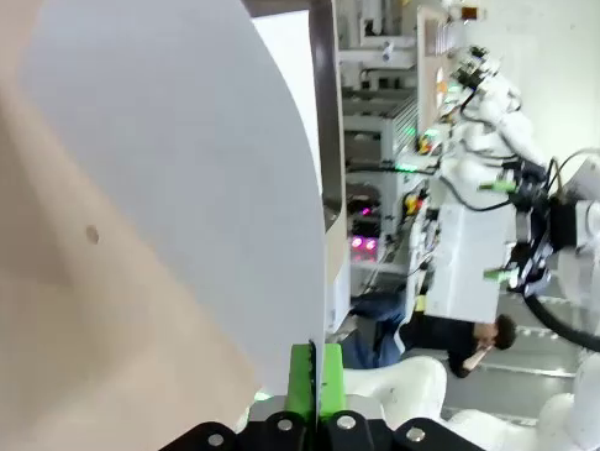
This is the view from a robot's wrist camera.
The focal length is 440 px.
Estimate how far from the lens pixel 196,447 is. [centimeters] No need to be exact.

9 centimeters

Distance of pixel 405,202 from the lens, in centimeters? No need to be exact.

242 centimeters

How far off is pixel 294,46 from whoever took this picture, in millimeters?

580 millimeters

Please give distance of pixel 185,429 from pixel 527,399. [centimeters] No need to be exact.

414 centimeters

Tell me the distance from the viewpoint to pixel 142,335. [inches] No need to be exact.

15 inches

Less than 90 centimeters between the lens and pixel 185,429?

yep

